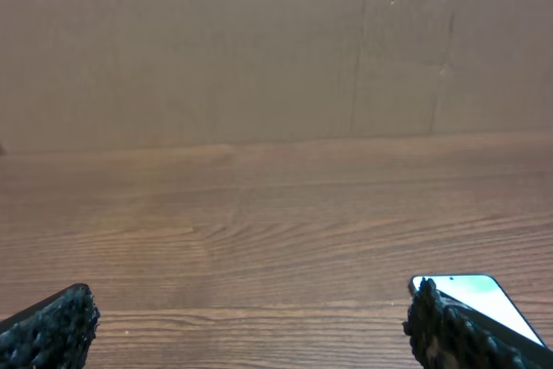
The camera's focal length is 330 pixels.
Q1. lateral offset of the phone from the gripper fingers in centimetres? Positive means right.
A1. 19

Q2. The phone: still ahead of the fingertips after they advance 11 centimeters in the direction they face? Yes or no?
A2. Yes

